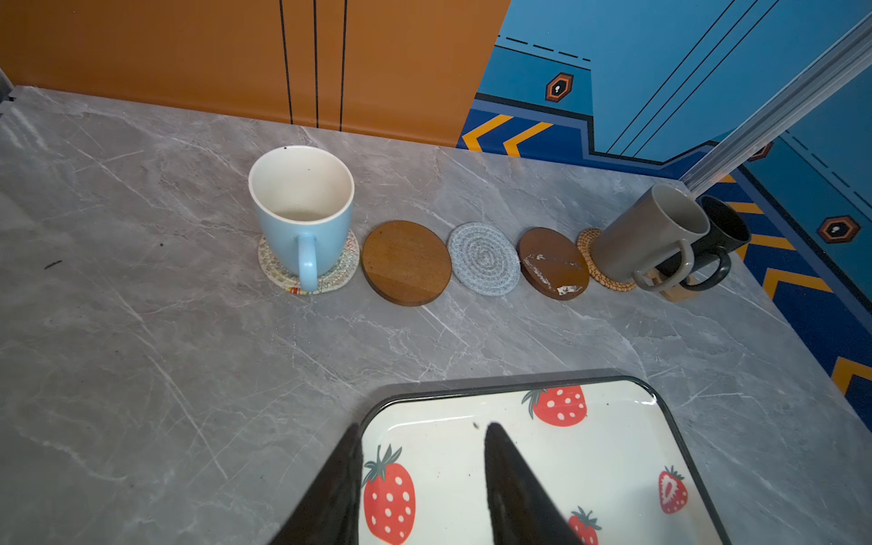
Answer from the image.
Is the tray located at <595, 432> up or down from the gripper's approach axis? Down.
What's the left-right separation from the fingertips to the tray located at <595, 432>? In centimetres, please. Right by 18.5 cm.
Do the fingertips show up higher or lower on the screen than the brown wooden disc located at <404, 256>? Lower.
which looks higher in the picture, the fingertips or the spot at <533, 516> The fingertips.
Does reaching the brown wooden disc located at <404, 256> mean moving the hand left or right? Left.
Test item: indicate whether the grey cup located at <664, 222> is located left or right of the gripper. Right.
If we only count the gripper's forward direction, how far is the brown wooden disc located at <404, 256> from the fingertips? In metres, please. About 0.272 m.
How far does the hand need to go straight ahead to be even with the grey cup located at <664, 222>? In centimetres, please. About 28.3 cm.
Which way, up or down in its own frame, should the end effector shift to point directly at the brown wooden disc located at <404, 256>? Down.
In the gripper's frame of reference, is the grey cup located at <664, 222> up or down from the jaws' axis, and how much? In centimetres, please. Down by 3.1 cm.
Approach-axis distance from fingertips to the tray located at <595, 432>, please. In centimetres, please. About 15.5 cm.
